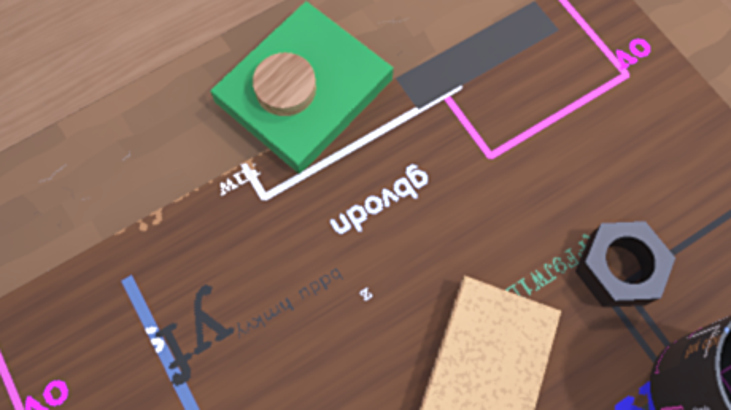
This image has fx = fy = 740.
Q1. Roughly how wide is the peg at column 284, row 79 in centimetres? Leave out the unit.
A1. 2.8

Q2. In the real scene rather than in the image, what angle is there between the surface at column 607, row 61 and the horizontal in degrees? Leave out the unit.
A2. 0

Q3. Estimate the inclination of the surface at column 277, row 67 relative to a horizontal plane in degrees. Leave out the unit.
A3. 0

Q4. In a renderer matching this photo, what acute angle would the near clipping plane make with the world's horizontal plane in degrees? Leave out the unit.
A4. 18

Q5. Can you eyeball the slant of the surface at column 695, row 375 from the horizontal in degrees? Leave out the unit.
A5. 89

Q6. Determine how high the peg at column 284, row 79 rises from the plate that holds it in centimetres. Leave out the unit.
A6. 0.9

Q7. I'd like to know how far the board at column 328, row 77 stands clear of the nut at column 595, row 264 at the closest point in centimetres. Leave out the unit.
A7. 11.5

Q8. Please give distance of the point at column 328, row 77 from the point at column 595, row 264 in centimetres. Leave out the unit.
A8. 14.3

